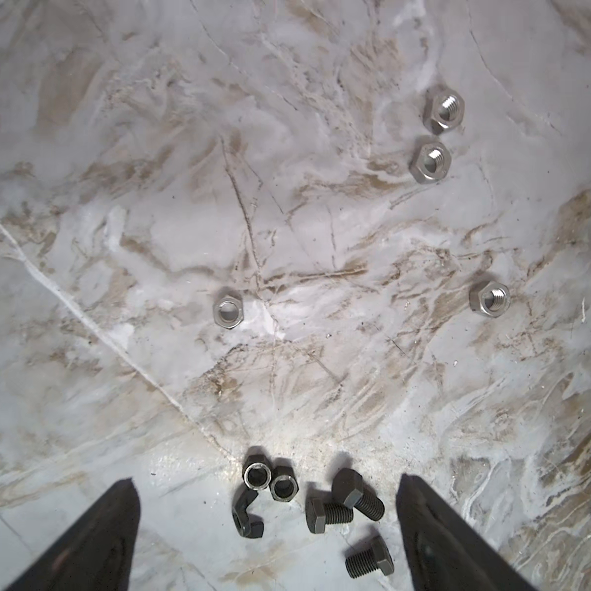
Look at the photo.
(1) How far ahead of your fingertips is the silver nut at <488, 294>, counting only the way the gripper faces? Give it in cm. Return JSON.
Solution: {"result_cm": 17.0}
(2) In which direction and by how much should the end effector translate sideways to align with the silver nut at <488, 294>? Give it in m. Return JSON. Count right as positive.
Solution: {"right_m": 0.170}
